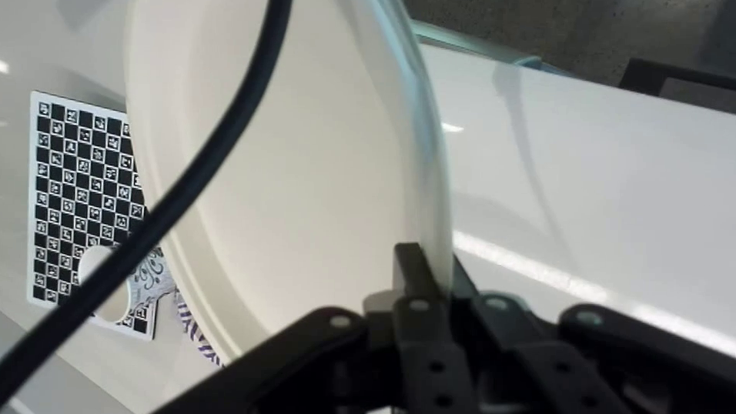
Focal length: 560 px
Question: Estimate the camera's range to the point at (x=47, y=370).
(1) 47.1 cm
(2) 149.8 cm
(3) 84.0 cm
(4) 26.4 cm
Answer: (3) 84.0 cm

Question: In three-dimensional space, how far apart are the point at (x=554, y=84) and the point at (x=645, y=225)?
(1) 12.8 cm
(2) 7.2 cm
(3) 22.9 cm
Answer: (1) 12.8 cm

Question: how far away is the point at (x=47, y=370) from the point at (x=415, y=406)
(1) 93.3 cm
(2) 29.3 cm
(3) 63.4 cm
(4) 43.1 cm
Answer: (1) 93.3 cm

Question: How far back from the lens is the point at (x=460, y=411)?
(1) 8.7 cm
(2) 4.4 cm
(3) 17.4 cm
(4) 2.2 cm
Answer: (1) 8.7 cm

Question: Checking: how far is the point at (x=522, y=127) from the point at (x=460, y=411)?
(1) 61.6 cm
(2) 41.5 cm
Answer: (2) 41.5 cm

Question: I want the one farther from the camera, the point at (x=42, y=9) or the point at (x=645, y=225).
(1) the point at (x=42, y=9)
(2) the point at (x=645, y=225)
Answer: (1) the point at (x=42, y=9)

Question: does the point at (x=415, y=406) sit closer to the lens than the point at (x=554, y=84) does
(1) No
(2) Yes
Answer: (2) Yes

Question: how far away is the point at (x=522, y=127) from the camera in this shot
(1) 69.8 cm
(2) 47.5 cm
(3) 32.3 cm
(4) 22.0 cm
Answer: (2) 47.5 cm

